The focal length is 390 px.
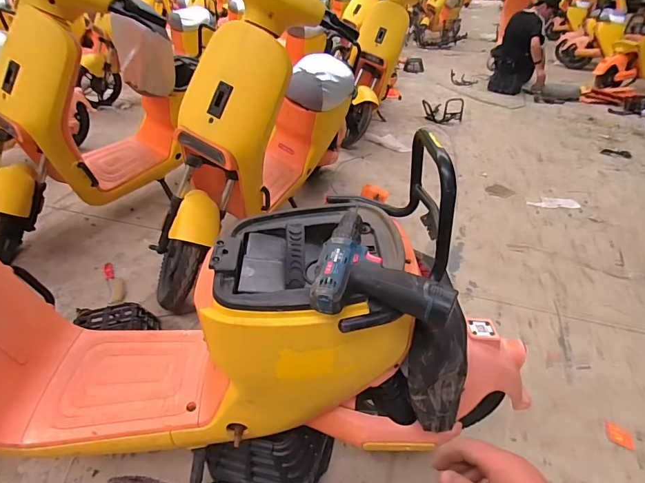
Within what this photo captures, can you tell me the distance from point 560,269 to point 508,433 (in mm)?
1107

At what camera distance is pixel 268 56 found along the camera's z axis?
3.912ft

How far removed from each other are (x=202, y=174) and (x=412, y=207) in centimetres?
103.3

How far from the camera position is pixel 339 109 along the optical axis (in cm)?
199.0

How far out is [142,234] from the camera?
1965 millimetres

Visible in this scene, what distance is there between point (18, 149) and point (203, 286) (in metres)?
1.53

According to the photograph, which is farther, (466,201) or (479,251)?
(466,201)

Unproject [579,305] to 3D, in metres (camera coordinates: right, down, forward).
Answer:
(1.142, 0.284, 1.739)

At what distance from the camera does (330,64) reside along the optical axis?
1933mm

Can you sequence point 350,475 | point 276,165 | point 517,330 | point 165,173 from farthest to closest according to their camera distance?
point 165,173 > point 276,165 > point 517,330 > point 350,475

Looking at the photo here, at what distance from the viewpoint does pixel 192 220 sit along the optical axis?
1337 mm

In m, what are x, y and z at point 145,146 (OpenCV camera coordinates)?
(-0.934, -0.504, 2.069)

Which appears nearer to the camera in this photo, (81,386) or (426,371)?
(426,371)

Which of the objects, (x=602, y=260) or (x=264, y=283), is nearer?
(x=264, y=283)

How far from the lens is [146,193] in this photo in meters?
2.27

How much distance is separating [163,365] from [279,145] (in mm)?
1292

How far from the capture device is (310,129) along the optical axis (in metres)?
1.88

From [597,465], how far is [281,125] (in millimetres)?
1734

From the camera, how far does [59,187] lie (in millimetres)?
2348

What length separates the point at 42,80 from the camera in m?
1.42

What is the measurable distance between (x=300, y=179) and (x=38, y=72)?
3.749 ft

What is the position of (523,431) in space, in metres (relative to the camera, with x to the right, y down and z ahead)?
(0.604, 0.573, 1.179)

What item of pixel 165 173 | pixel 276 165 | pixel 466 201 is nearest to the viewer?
pixel 276 165
